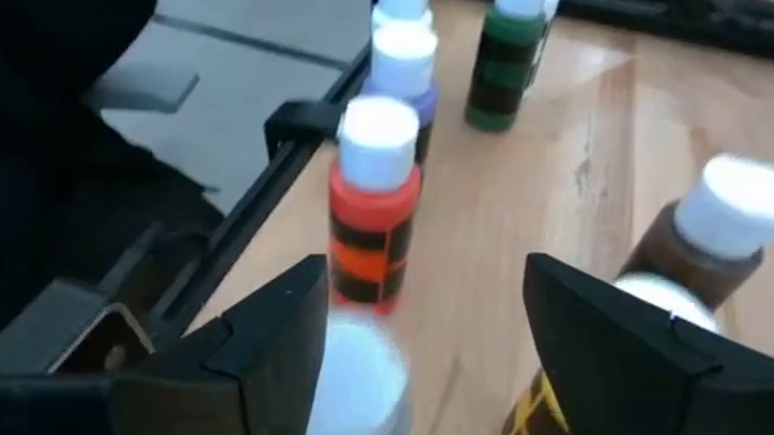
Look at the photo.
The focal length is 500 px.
<question>Is the orange bottle at x=376, y=175 found to the left or right of the white cap at x=737, y=206 in this wrist-cam image?</question>
<answer>left</answer>
<question>quick one: does the brown bottle at x=710, y=232 move right or left to get to the orange bottle at x=376, y=175?</question>
<answer>left</answer>
